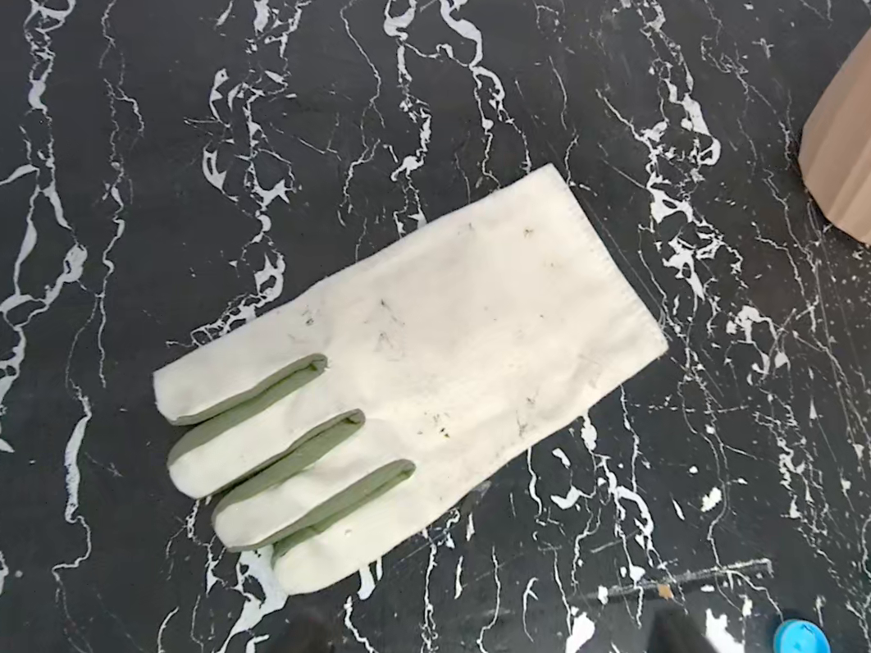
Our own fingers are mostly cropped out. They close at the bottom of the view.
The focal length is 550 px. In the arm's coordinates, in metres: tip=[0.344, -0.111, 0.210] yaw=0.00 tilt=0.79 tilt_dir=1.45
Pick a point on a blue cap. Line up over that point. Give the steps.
Blue cap: pixel (799, 637)
Where the gripper would land: (448, 563)
Offset right in the image ≈ 0.182 m
Offset up in the image ≈ -0.035 m
Image right, in the arm's axes = (cos(yaw), sin(yaw)) = (cos(0.00), sin(0.00)) = (1.000, 0.000)
Image up, in the arm's axes = (-sin(yaw), cos(yaw)) = (0.000, 1.000)
Move = offset right · image right + offset up · image up = 0.182 · (1.000, 0.000) + (-0.035) · (0.000, 1.000) = (0.182, -0.035) m
Goal = tip + move = (0.344, -0.111) + (0.182, -0.035) = (0.526, -0.146) m
Distance to move = √(0.182² + (-0.035)²) = 0.185 m
Lined up to begin with (within 0.02 m)? 0.185 ≥ 0.02, so no
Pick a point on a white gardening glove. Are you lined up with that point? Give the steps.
White gardening glove: pixel (443, 353)
Where the gripper would land: (448, 563)
Offset right in the image ≈ -0.006 m
Offset up in the image ≈ 0.101 m
Image right, in the arm's axes = (cos(yaw), sin(yaw)) = (cos(0.00), sin(0.00)) = (1.000, 0.000)
Image up, in the arm's axes = (-sin(yaw), cos(yaw)) = (0.000, 1.000)
Move = offset right · image right + offset up · image up = -0.006 · (1.000, 0.000) + 0.101 · (0.000, 1.000) = (-0.006, 0.101) m
Goal = tip + move = (0.344, -0.111) + (-0.006, 0.101) = (0.338, -0.010) m
Distance to move = √((-0.006)² + 0.101²) = 0.101 m
Lined up (within 0.02 m)? 0.101 ≥ 0.02, so no
